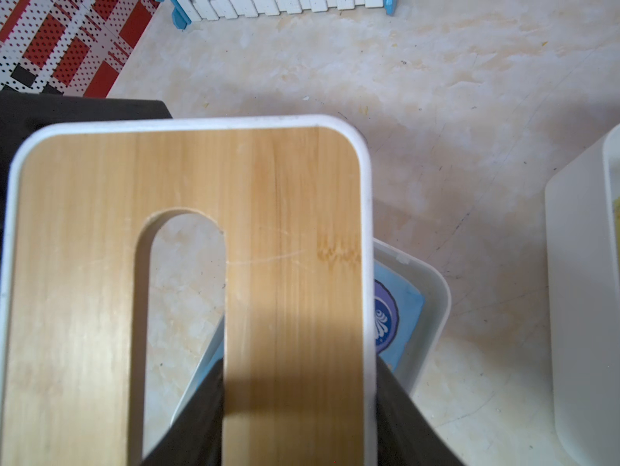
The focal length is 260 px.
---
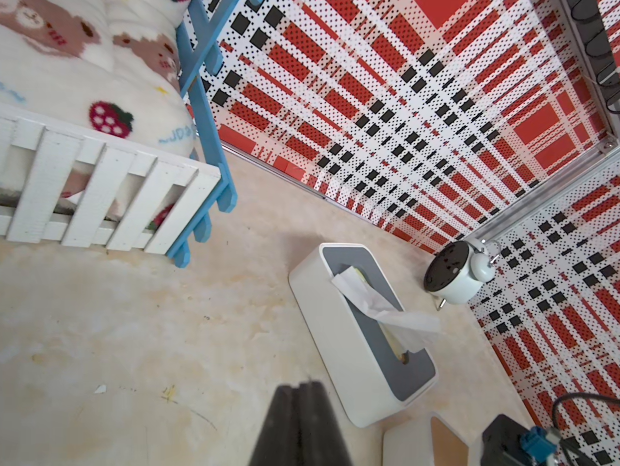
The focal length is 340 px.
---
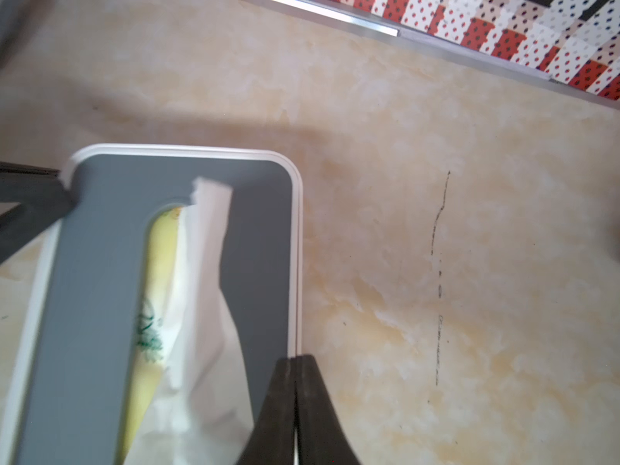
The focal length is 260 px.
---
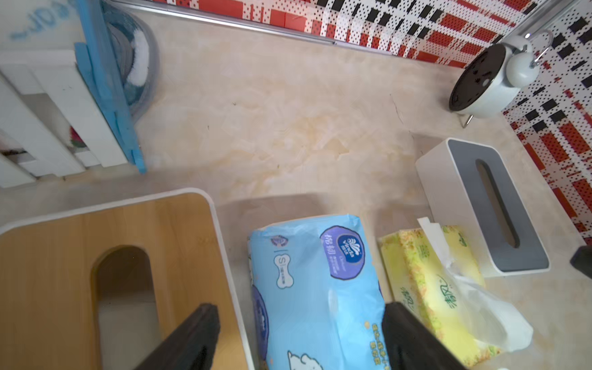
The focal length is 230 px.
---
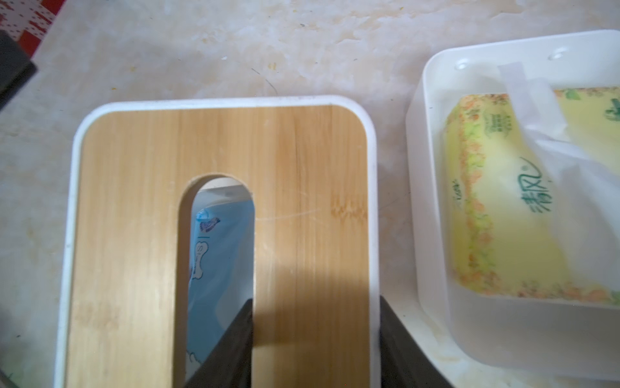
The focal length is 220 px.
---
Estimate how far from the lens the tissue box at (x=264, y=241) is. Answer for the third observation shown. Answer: about 12.5 centimetres
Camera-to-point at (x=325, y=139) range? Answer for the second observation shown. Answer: about 60.5 centimetres
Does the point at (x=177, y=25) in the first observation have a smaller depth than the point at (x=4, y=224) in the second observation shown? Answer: no
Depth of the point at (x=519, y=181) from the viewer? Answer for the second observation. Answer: about 80.6 centimetres
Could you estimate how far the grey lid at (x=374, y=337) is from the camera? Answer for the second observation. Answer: about 37.1 centimetres
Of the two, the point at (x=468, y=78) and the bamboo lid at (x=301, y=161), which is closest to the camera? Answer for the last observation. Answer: the bamboo lid at (x=301, y=161)
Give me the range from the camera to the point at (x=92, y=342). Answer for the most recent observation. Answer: about 8.0 centimetres
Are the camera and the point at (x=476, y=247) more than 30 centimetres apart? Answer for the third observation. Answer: no
